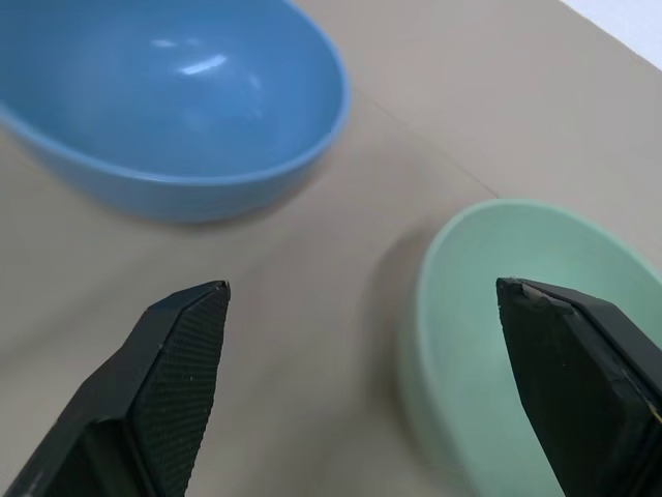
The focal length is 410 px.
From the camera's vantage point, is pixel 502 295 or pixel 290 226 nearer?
pixel 502 295

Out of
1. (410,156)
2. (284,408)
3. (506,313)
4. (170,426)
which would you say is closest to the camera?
(170,426)

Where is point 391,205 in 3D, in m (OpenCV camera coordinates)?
(0.037, -0.024, 0.227)

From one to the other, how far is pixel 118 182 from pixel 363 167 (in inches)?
5.66

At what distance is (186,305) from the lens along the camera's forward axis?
0.259 ft

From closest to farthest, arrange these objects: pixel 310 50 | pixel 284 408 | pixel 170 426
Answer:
pixel 170 426 < pixel 284 408 < pixel 310 50

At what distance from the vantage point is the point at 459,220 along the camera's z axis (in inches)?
6.45

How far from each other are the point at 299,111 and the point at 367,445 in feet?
0.501

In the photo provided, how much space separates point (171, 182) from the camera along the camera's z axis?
0.401 feet

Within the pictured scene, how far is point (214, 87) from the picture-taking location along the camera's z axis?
0.681ft

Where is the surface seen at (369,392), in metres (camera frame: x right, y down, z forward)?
(0.018, 0.059, 0.166)

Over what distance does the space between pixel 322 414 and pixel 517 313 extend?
0.299 ft

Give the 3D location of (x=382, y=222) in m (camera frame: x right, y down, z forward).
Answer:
(0.030, -0.014, 0.218)

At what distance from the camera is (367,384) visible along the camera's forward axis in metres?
0.168

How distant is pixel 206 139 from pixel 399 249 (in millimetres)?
112

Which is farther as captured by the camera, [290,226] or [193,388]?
[290,226]

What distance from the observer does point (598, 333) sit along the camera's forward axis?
0.069m

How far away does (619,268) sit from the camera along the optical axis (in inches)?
7.33

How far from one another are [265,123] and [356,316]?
0.106 metres

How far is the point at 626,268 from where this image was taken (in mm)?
185

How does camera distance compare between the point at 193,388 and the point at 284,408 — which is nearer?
the point at 193,388

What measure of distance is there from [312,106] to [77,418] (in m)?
0.170

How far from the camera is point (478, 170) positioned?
0.275 m
